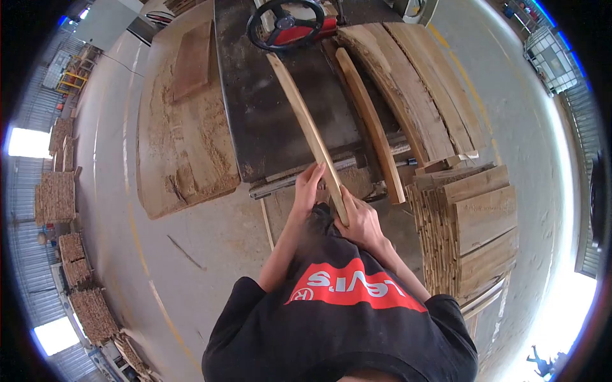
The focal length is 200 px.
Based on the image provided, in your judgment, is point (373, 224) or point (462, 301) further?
point (462, 301)

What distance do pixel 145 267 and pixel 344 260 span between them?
2.34 metres

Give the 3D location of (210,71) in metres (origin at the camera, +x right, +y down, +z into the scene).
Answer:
(-0.404, -0.544, 0.625)

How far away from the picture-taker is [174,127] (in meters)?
0.66

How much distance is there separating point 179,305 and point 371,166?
2266 millimetres

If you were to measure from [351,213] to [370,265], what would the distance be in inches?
4.78

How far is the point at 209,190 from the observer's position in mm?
640

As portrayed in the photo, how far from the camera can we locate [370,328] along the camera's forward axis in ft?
0.59

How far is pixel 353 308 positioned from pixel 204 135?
722mm

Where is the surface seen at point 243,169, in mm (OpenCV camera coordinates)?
(-204, -102, 617)

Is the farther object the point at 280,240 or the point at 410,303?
the point at 280,240

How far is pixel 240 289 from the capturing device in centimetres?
32.6

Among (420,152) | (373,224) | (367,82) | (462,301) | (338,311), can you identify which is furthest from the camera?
(462,301)

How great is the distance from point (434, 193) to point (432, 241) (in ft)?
0.99

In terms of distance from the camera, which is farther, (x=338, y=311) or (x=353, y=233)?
(x=353, y=233)

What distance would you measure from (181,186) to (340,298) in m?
0.69

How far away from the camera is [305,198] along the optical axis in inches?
17.36

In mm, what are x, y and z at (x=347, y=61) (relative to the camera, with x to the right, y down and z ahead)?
(129, -428, 486)

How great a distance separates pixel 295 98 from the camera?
1.466ft

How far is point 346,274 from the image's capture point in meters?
0.30

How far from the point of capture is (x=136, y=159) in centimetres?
71.6

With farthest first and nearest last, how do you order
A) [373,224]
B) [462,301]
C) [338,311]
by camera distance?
[462,301], [373,224], [338,311]

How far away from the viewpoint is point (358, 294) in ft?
0.78
